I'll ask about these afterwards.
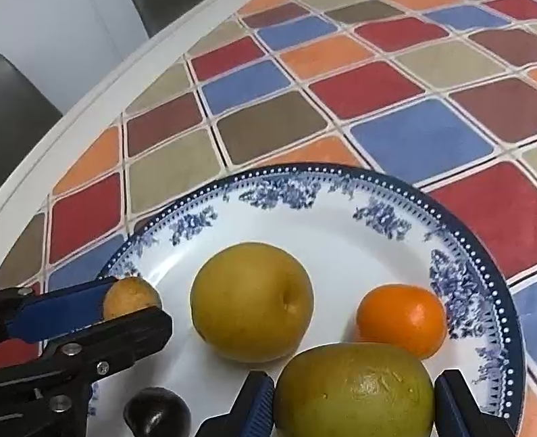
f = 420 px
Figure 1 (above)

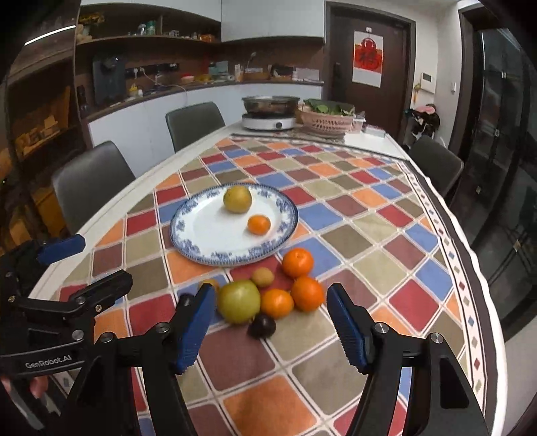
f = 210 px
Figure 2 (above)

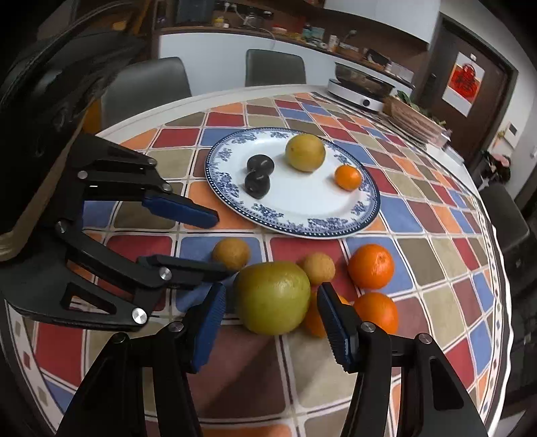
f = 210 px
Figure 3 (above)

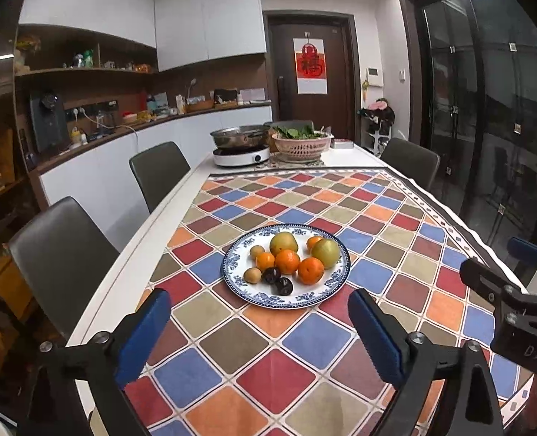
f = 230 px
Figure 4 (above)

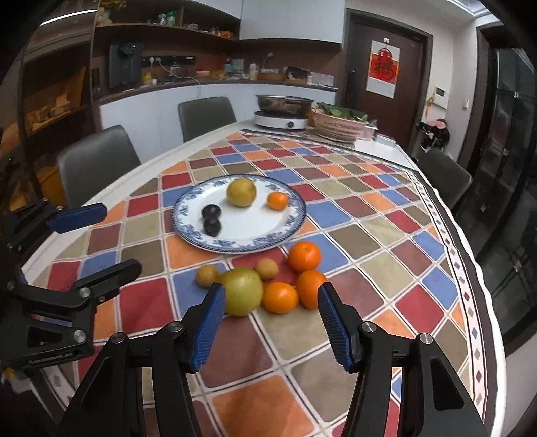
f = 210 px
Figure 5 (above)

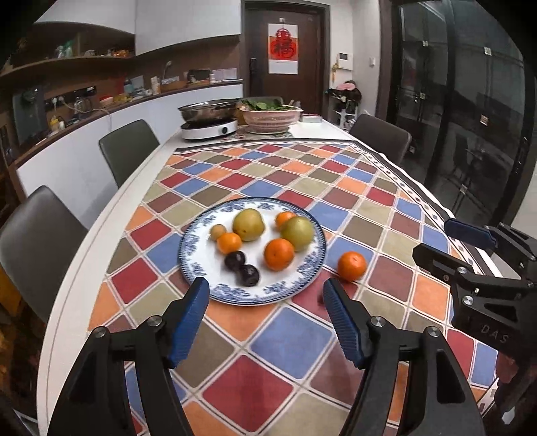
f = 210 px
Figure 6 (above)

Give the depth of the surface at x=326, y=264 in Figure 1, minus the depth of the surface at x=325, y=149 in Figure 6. -46.4 centimetres.
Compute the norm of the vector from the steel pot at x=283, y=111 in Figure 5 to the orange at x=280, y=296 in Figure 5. 80.6 centimetres.
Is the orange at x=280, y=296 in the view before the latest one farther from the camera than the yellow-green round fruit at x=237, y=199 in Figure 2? No.
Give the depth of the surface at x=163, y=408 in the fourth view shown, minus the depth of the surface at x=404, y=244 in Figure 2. -14.1 centimetres.
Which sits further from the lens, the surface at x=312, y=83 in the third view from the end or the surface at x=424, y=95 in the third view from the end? The surface at x=312, y=83 in the third view from the end.
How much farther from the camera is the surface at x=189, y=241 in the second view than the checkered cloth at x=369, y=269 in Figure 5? 4.3 centimetres.
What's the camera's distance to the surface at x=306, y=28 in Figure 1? 40.6 centimetres.
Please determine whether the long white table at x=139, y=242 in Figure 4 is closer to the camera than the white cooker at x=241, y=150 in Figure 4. Yes.
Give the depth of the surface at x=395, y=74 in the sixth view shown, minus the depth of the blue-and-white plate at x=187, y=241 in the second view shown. 91.3 centimetres.
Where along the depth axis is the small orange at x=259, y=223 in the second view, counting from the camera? 31.1 centimetres.
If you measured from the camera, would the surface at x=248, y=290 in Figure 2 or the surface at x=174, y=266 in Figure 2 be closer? The surface at x=248, y=290 in Figure 2.
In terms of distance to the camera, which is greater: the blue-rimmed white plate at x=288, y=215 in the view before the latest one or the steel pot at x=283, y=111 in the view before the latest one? The steel pot.
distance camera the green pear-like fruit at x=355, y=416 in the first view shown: 9.5 centimetres.
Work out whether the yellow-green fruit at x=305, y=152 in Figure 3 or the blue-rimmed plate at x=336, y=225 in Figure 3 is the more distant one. The yellow-green fruit.
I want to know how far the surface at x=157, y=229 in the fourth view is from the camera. 53.2 centimetres.
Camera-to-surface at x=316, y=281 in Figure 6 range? 26.2 centimetres.
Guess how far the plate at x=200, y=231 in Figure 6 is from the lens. 32.7 centimetres.
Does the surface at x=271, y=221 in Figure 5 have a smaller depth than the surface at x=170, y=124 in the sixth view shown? Yes.
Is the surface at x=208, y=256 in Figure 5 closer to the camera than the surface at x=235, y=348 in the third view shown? No.
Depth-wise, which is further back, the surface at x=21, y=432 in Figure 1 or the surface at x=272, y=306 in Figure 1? The surface at x=272, y=306 in Figure 1.
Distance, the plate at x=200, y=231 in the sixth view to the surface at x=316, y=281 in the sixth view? 19.7 centimetres.
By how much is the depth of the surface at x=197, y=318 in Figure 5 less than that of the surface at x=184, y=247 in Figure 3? 8.0 centimetres.
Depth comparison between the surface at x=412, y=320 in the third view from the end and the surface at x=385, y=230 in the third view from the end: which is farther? The surface at x=385, y=230 in the third view from the end.
